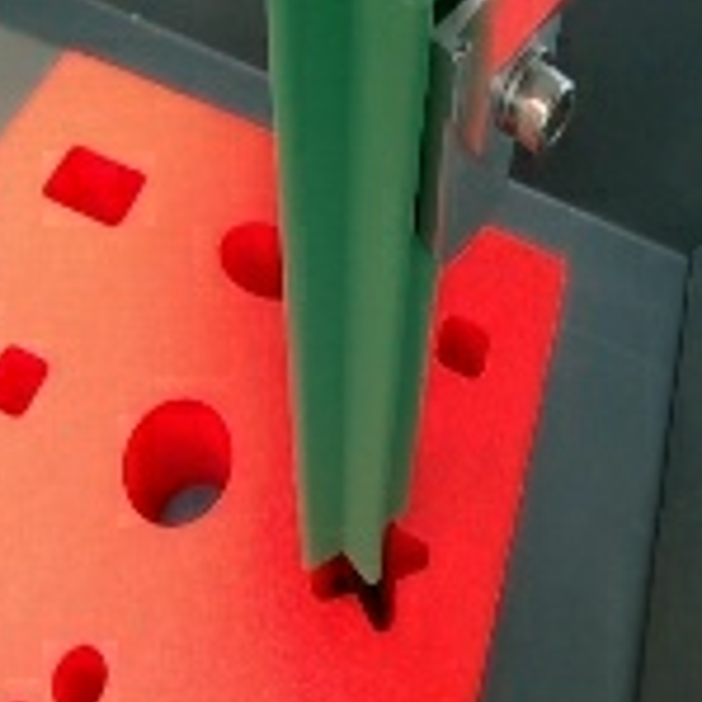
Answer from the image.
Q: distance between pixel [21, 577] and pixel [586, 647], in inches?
8 in
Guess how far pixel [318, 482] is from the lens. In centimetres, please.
19 cm
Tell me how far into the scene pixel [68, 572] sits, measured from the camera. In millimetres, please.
228 mm
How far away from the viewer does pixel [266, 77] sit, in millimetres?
397 mm
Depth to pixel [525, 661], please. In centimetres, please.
27 cm
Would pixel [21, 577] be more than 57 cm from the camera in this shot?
No
